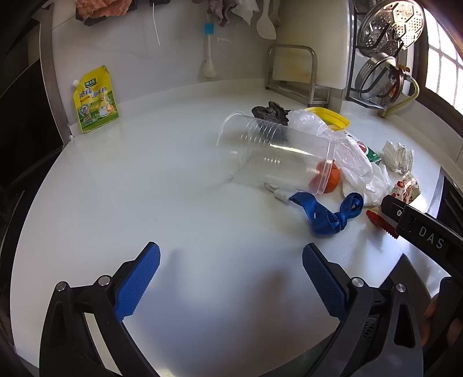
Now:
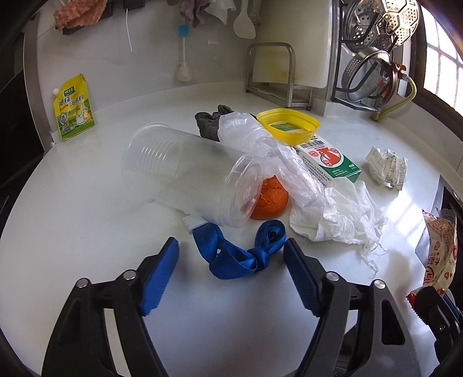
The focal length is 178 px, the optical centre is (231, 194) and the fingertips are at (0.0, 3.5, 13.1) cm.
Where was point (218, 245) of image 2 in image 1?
[315, 209]
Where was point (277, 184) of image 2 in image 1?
[334, 165]
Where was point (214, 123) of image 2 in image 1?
[270, 117]
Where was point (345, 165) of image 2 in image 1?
[370, 154]
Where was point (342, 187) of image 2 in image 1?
[374, 169]
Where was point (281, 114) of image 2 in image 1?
[317, 111]
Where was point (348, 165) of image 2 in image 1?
[372, 154]
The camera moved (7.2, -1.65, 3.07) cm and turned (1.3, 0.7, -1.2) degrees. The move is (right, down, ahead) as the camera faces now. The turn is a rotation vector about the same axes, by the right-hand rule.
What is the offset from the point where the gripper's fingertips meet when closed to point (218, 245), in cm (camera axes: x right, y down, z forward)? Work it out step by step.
Same point in image 1: (315, 209)
Lens distortion: too large to triangulate
Depth ≈ 10.0 cm
Right of the camera = (x - centre x) × depth / focal length = (218 - 231) × 10.0 / 178 = -0.7 cm
Down from the camera = (y - centre y) × depth / focal length = (245 - 194) × 10.0 / 178 = 2.9 cm
Offset = (right, down, depth) - fingertips = (-0.7, 2.9, 10.0) - (0.0, 3.5, 13.1) = (-0.7, -0.6, -3.1) cm
Would the fingertips close on that exact spot? maybe
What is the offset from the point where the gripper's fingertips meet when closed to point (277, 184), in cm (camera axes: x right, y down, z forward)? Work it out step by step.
Same point in image 1: (334, 165)
Lens distortion: too large to triangulate
Depth ≈ 13.6 cm
Right of the camera = (x - centre x) × depth / focal length = (277 - 231) × 13.6 / 178 = 3.5 cm
Down from the camera = (y - centre y) × depth / focal length = (184 - 194) × 13.6 / 178 = -0.8 cm
Offset = (right, down, depth) - fingertips = (3.5, -0.8, 13.6) - (0.0, 3.5, 13.1) = (3.5, -4.3, 0.5) cm
Would the fingertips close on that exact spot? no
